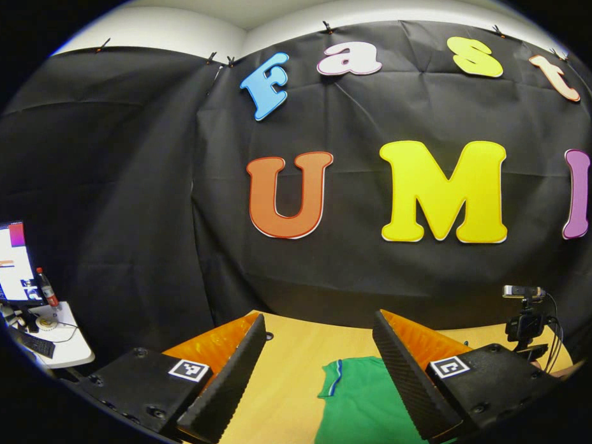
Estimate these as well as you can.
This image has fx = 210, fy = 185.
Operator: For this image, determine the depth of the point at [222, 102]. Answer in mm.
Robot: 688 mm.
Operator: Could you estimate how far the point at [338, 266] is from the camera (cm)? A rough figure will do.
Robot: 52 cm.
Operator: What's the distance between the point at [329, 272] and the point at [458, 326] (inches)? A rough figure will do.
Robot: 18 in.
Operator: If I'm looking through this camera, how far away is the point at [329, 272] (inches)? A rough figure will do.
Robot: 21 in.
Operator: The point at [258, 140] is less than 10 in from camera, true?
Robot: No.
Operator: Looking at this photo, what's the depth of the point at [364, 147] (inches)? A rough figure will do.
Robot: 18 in.
